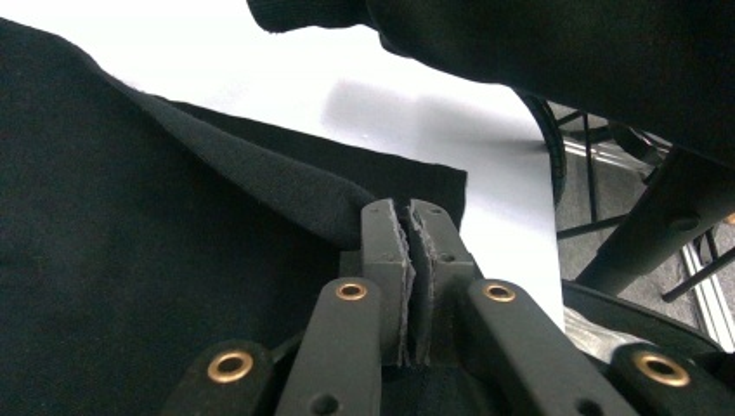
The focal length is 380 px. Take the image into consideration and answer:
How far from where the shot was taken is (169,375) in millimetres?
145

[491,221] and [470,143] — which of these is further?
[470,143]

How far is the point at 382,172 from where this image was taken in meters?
0.218

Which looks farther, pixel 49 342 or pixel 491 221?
pixel 491 221

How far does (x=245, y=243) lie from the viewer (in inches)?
7.09

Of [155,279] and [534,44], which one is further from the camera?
[155,279]

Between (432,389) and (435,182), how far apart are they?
111 millimetres

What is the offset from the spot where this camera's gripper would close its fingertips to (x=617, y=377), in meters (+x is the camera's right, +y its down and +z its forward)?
(0.028, 0.018, -0.058)

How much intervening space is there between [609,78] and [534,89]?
0.027m

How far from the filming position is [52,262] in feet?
0.528

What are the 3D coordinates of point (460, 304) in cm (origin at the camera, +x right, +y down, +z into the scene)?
(1.9, 1.9, 7.6)

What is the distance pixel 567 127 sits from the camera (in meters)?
1.290

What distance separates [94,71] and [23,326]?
0.479 ft

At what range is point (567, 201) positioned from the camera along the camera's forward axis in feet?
3.708

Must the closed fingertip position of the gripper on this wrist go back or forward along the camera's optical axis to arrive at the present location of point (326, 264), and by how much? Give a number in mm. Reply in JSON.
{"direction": "forward", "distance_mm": 67}

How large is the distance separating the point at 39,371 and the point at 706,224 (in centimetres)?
48.7

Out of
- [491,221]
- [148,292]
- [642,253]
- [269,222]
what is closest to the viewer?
[148,292]

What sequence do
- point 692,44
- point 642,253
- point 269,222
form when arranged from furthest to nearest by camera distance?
point 642,253 > point 269,222 > point 692,44

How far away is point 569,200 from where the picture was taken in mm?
1137

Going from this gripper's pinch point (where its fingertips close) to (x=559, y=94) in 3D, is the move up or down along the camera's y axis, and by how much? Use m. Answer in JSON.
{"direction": "up", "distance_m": 0.055}

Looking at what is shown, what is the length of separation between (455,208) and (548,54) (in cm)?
9.2

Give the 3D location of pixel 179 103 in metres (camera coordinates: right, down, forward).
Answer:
(-0.112, -0.062, 0.222)

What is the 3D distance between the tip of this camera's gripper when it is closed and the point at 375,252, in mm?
29

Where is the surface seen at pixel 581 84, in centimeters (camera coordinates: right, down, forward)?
(8.6, -5.0, 15.1)

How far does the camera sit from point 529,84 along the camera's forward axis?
0.157m

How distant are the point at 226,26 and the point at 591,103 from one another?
24.4cm

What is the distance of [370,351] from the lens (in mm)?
57
